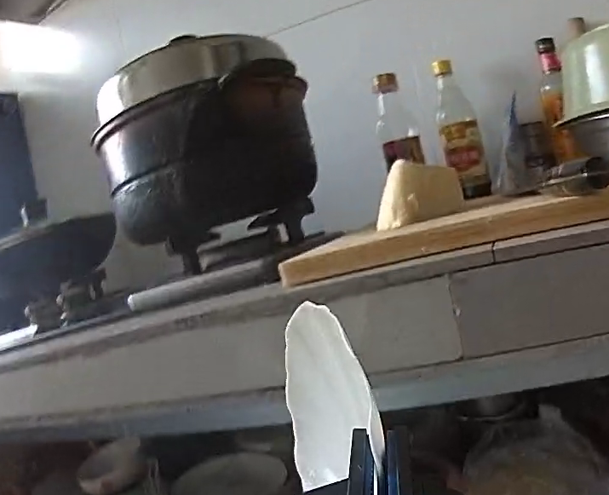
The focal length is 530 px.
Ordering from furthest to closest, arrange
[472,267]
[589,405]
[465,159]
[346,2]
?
[346,2]
[465,159]
[589,405]
[472,267]

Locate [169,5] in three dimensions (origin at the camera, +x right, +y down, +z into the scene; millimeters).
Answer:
(-306, -528, 1031)

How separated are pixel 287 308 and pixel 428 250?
4.17 inches

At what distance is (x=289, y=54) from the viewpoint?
3.085ft

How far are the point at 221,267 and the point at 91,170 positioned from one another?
0.735 m

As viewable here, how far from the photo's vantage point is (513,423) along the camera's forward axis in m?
0.516

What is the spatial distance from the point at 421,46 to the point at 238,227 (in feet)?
1.480

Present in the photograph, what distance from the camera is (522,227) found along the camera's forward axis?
1.013ft

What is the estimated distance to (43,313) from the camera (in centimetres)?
66.2

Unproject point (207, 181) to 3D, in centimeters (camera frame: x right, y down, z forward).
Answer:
(-10.5, -7.3, 55.7)

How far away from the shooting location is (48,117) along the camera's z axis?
3.994 ft

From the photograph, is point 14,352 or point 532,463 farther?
point 14,352

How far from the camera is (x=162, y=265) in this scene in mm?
1120

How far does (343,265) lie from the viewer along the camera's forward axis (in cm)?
36.1

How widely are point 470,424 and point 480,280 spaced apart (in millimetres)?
538

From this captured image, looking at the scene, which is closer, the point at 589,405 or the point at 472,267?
the point at 472,267

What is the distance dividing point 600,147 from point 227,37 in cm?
42.3

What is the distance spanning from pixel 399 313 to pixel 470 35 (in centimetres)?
65.6

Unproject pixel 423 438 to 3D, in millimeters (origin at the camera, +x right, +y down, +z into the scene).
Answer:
(183, 297, 763)

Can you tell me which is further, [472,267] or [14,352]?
[14,352]

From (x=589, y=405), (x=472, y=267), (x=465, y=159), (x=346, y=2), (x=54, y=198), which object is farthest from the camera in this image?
(x=54, y=198)

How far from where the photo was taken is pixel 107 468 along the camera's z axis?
0.834 m

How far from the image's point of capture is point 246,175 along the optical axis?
57.3 cm
